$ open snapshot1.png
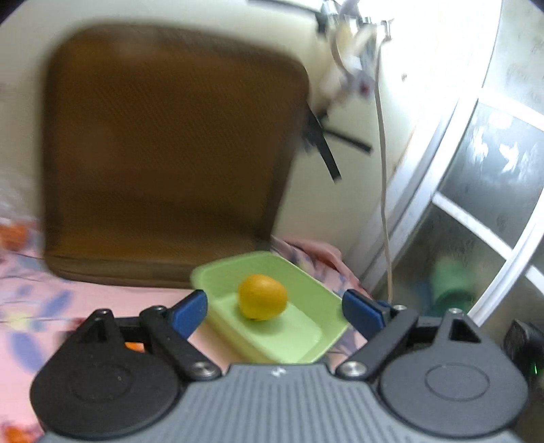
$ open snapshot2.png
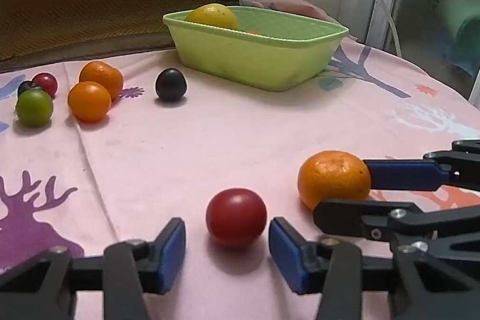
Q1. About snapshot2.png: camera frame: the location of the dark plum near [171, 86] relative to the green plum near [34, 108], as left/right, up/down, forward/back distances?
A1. right: 3.8 in; up: 0.8 in; forward: 2.2 in

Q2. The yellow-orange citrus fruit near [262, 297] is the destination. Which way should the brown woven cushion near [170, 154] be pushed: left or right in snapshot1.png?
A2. right

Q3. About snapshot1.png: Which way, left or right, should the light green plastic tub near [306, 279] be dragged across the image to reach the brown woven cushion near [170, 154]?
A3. left

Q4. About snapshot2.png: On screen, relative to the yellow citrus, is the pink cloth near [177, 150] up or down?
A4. down

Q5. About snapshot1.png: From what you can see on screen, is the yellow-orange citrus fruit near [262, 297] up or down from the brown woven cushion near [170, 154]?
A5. down

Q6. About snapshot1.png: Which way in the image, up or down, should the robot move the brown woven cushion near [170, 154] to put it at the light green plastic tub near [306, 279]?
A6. down

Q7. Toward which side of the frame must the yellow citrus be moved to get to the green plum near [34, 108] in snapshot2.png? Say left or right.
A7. left

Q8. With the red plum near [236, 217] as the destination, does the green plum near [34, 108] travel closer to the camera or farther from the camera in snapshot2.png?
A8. closer

